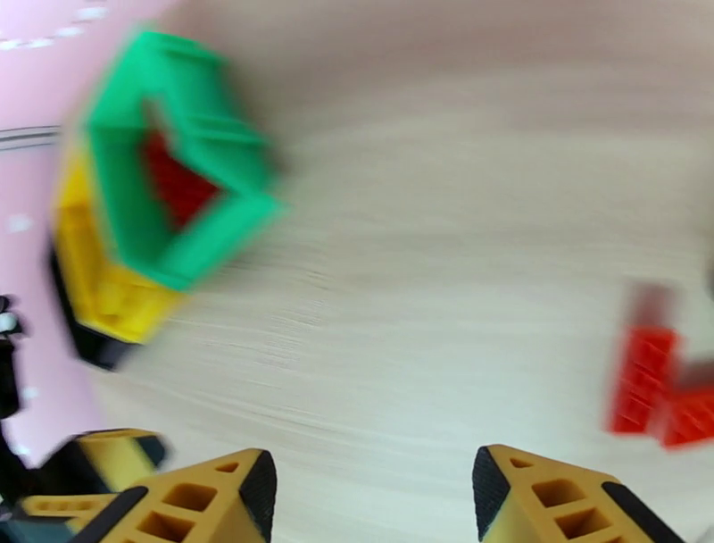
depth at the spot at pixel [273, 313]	27.0 centimeters.
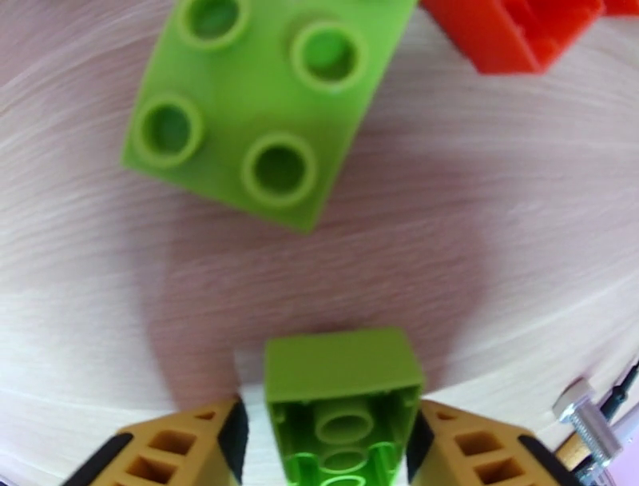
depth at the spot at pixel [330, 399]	6.3 centimeters.
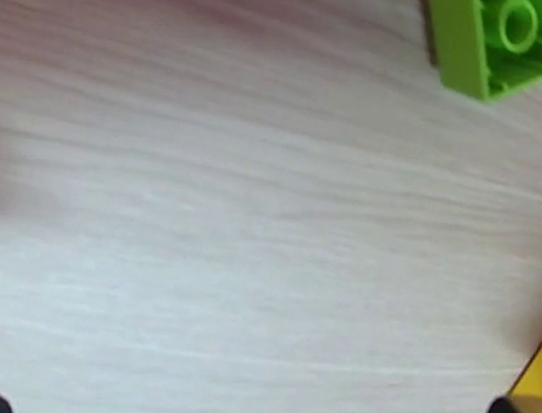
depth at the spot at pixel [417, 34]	14.3 centimeters.
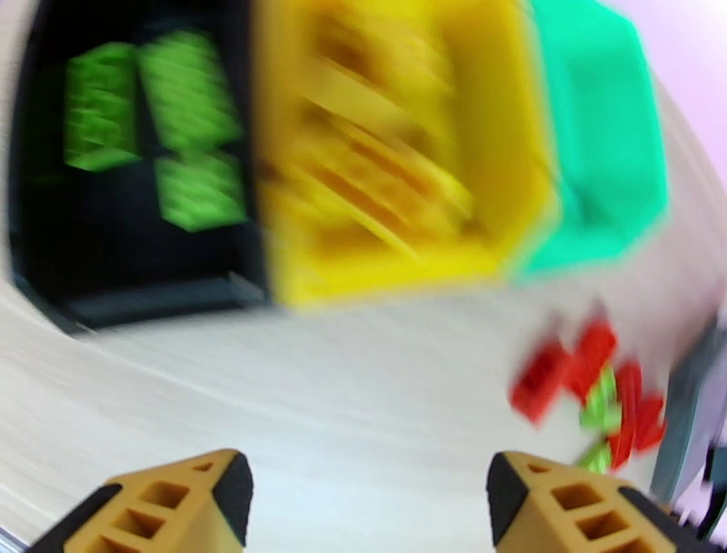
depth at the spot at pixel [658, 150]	18.0 centimeters.
